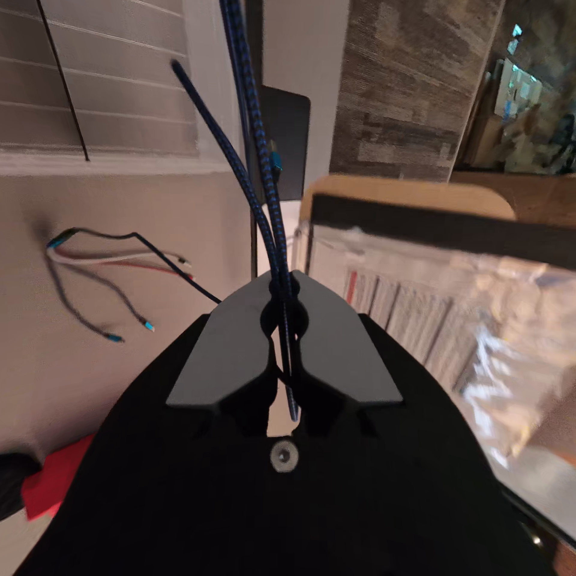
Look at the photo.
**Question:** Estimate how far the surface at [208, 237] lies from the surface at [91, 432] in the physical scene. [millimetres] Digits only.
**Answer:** 398

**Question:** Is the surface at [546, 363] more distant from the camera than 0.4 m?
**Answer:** no

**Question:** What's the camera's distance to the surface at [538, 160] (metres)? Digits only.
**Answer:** 3.568

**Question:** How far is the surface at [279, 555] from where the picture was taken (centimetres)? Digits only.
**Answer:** 3.8

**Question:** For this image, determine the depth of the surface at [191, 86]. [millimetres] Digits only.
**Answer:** 147

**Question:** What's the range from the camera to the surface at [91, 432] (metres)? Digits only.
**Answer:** 0.423

